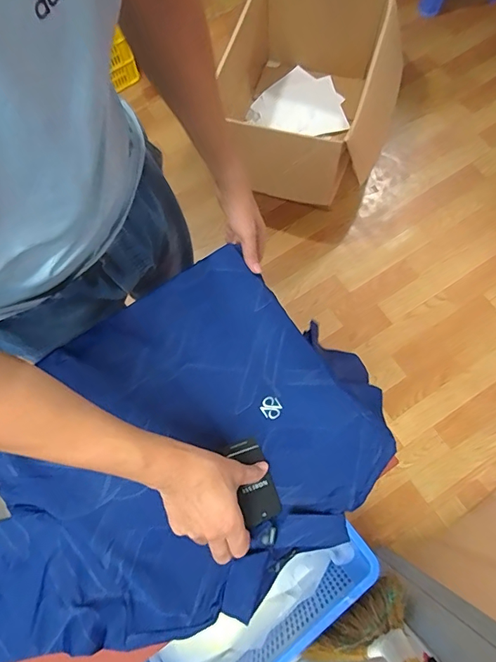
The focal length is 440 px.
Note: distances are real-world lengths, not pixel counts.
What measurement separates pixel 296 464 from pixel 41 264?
0.389 metres

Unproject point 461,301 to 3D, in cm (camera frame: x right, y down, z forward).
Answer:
(71.0, -9.7, 146.1)

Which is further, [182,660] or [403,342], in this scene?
[403,342]

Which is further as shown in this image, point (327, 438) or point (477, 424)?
point (477, 424)

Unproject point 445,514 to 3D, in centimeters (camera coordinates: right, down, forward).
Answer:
(56.8, 53.0, 126.9)

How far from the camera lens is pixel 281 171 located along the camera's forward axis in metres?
1.308

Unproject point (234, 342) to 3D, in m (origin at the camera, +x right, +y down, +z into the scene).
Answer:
(-0.020, 0.017, 0.631)

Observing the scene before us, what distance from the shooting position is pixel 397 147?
163.7 centimetres

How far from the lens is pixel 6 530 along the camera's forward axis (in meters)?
0.549

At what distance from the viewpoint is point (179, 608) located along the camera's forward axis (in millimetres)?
527

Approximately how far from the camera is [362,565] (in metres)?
0.948

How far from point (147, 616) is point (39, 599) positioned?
13.1 centimetres

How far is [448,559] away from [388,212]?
1.097 m

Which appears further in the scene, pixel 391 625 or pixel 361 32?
pixel 361 32

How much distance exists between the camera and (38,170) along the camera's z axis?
12.35 inches

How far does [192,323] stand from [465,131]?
1.554 meters

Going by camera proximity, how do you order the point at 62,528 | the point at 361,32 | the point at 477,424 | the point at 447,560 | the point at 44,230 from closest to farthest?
the point at 44,230
the point at 62,528
the point at 447,560
the point at 477,424
the point at 361,32

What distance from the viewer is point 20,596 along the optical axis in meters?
0.528

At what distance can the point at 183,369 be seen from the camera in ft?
2.029

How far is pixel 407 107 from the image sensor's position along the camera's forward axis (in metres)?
1.727

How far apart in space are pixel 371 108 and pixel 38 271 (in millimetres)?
1481

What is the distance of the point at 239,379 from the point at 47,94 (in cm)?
42.1

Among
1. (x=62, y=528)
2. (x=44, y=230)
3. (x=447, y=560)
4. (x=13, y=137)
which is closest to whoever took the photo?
(x=13, y=137)
